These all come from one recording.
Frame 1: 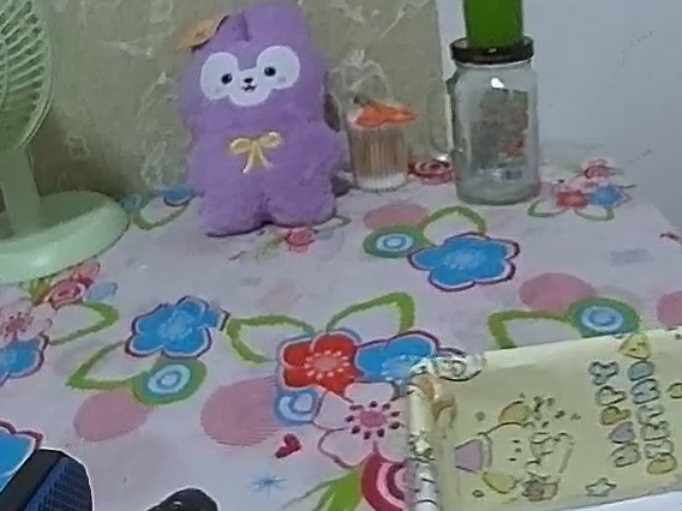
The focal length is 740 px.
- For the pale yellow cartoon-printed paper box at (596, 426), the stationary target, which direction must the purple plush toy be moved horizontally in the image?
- Right.
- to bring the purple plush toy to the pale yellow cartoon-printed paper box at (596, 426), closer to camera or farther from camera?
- Closer.
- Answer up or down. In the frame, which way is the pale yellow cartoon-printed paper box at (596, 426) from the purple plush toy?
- Down.
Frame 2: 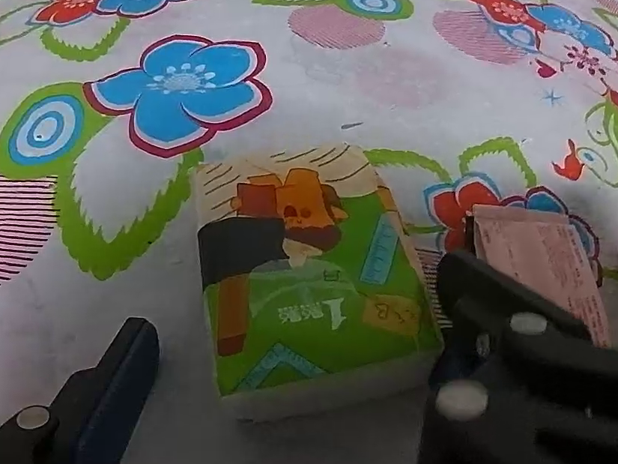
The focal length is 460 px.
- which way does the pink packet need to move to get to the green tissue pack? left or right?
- Left.
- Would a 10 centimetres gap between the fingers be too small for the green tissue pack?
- No.
